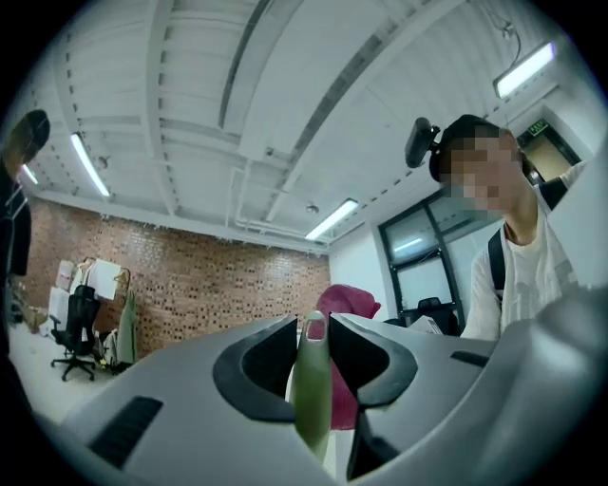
The range from the camera to pixel (353, 125) is 1.28m.
Relative to the camera, pixel (259, 282) sits at a depth of 2.51m.
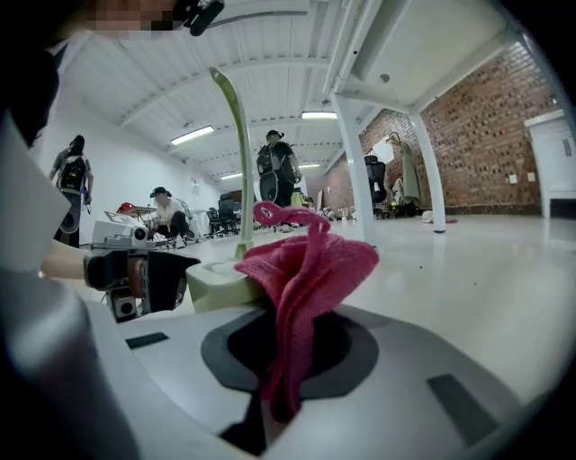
The range from the camera to pixel (316, 118) is 3.06m.
Relative to the camera, pixel (177, 180) sits at a depth of 3.44m.
